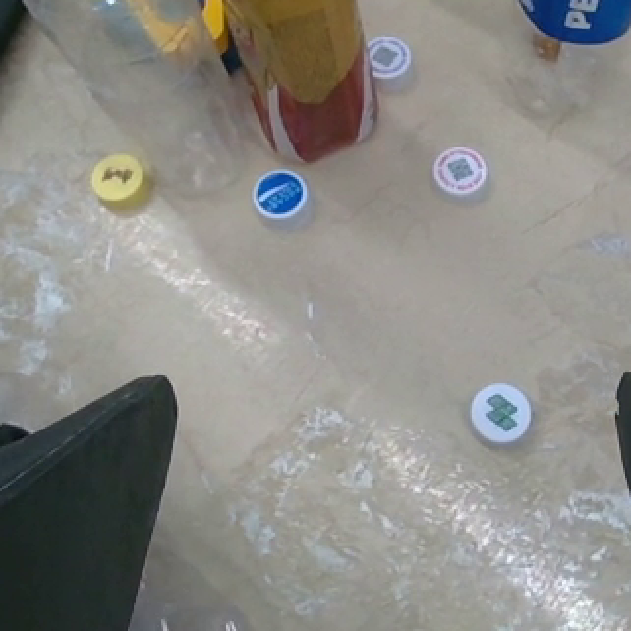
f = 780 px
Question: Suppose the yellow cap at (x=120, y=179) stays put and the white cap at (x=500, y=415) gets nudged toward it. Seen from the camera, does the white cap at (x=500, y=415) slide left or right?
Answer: Left.

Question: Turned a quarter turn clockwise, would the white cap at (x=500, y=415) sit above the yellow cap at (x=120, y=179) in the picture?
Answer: No.

